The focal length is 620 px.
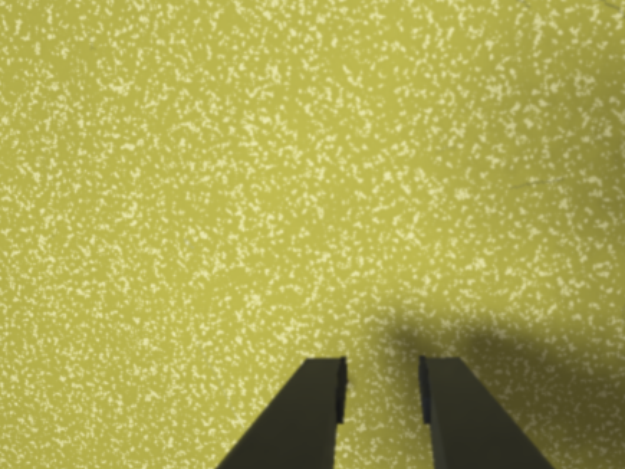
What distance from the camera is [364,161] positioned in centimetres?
15.4

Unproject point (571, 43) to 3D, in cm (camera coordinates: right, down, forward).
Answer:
(5.7, -4.2, 13.3)

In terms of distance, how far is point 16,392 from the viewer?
20.7 centimetres

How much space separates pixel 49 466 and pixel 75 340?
1.91 inches

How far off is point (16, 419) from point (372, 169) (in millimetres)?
145

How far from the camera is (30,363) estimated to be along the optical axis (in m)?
0.20

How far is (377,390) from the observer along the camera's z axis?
6.62 inches

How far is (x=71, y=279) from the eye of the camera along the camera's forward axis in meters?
0.19

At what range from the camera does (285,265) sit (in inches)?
6.59

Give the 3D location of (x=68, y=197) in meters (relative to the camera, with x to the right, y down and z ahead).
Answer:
(-0.069, -0.010, 0.183)

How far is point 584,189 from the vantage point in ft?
0.46

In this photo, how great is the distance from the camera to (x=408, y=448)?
16.9 cm

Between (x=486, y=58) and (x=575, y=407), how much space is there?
0.293 ft

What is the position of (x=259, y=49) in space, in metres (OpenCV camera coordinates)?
(-0.013, -0.046, 0.155)

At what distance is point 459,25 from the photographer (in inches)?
5.48
